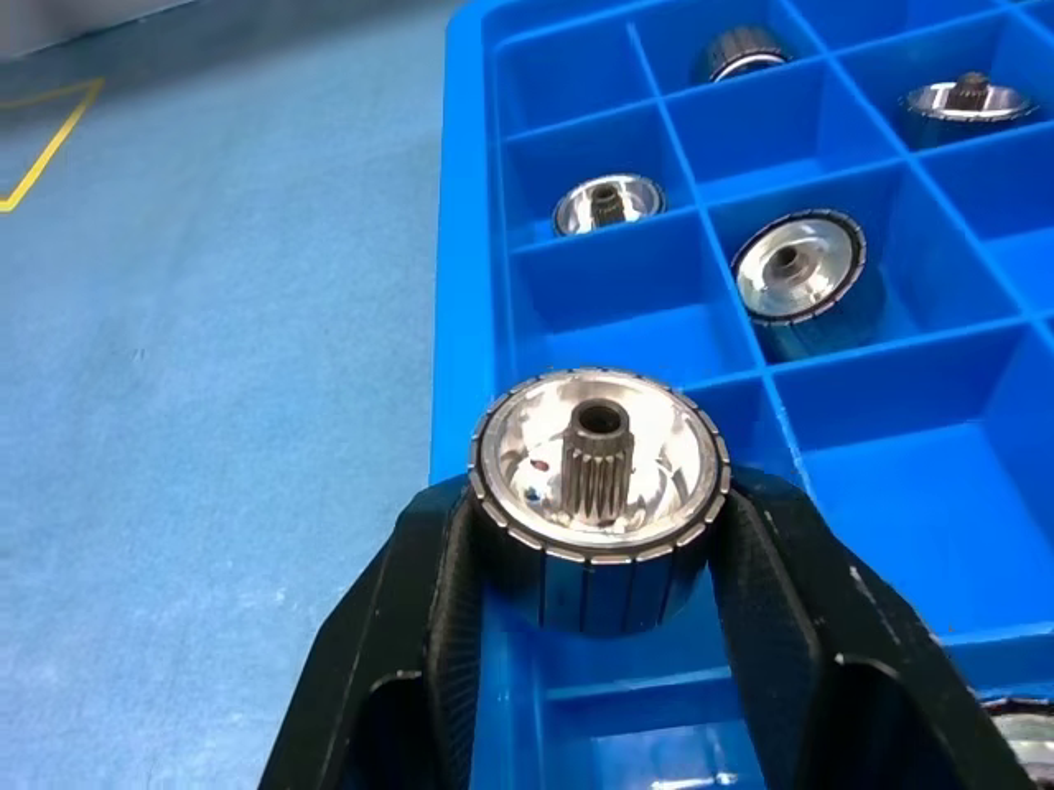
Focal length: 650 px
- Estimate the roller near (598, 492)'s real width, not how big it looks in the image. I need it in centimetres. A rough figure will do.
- That'd be about 3 cm.
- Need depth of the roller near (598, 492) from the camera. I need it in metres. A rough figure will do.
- 0.09 m.
